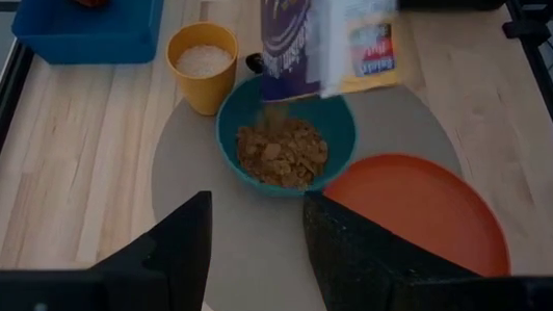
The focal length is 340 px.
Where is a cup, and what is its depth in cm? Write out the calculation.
Position in the image: (206, 91)
Opposite edges: (202, 22), (202, 113)
Size in the image = 113 − 22 = 91 px
Physical size ≈ 11.1 cm
Distance = focal length × physical size ÷ size in the image = 340 × 11.1 ÷ 91 = 41.5 cm
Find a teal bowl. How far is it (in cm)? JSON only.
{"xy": [324, 111], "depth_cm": 39.4}
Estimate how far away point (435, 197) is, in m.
0.384
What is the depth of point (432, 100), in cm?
45.4
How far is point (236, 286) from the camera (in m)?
0.364
